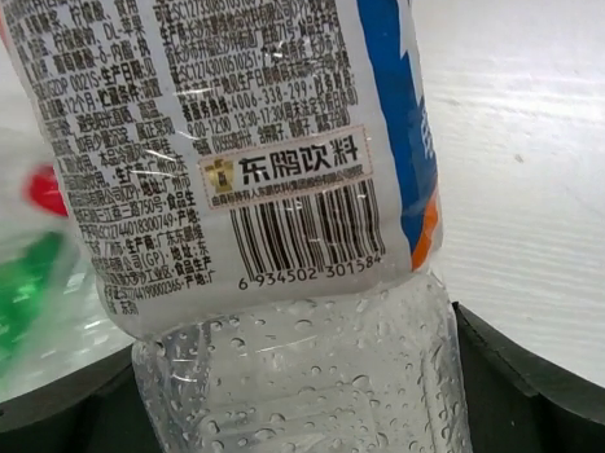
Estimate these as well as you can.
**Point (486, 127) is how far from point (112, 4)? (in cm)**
23.1cm.

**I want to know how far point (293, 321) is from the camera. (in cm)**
7.7cm.

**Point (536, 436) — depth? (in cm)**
7.5cm.

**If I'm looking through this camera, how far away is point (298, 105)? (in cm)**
6.8cm.

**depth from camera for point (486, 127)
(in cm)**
26.1cm.

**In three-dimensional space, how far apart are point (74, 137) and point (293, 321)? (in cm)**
3.9cm.

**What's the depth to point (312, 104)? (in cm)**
6.8cm.

